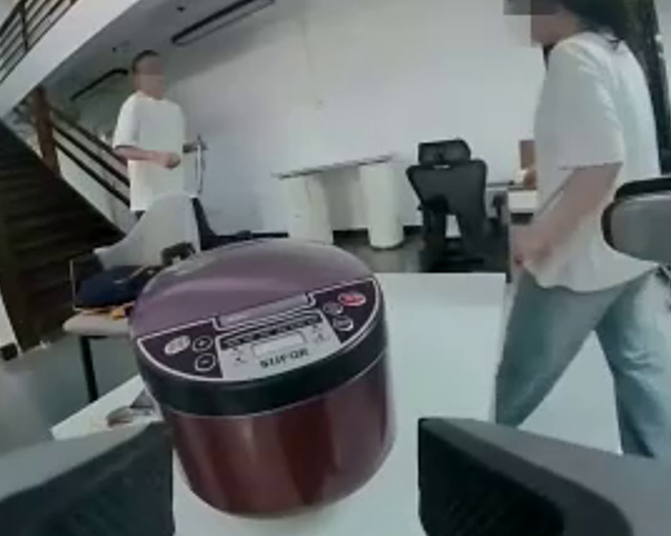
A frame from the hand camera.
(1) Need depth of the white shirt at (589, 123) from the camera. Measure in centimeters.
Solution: Approx. 64.9 cm
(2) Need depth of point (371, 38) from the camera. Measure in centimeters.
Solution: Approx. 287.9 cm
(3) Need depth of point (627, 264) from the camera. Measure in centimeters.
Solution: Approx. 71.3 cm
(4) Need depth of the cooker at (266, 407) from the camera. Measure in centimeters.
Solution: Approx. 25.1 cm
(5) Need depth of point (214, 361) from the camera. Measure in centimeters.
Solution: Approx. 25.9 cm
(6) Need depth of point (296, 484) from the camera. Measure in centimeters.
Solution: Approx. 27.7 cm
